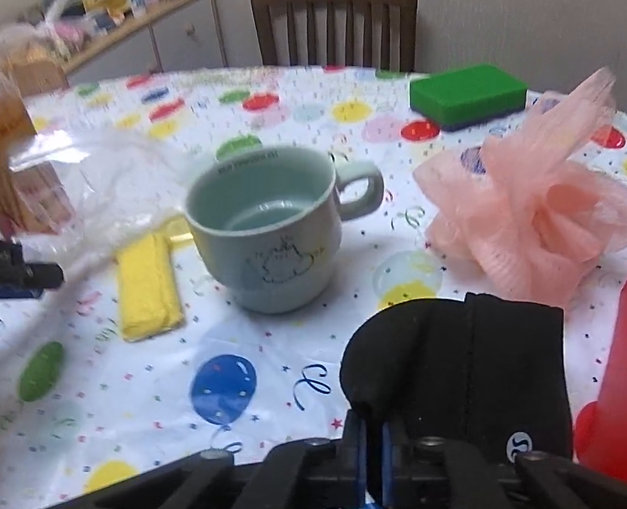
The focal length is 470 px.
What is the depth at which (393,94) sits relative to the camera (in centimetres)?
49.1

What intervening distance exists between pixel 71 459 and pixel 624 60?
4.256 feet

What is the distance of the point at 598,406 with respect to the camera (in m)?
0.199

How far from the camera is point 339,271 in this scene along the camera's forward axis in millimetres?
304

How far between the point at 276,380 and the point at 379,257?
0.358ft

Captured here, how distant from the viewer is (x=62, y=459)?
0.226m

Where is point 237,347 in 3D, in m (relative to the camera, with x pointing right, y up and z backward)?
(-0.045, -0.053, -0.269)

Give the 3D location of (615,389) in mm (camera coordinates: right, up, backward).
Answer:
(138, -60, -180)

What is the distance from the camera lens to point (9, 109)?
27.8 centimetres

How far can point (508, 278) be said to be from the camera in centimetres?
23.4

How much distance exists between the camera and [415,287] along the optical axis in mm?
284

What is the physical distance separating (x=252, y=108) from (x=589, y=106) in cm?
37.5

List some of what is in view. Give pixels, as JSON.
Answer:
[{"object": "black cloth", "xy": [474, 359]}]

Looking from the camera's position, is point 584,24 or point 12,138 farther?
point 584,24

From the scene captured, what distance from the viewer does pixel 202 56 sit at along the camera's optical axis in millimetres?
1173

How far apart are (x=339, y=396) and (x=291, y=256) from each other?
0.077 meters

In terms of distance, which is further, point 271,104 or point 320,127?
point 271,104

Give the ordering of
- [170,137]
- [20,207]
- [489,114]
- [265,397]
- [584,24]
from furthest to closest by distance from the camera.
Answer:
[584,24] → [170,137] → [489,114] → [20,207] → [265,397]
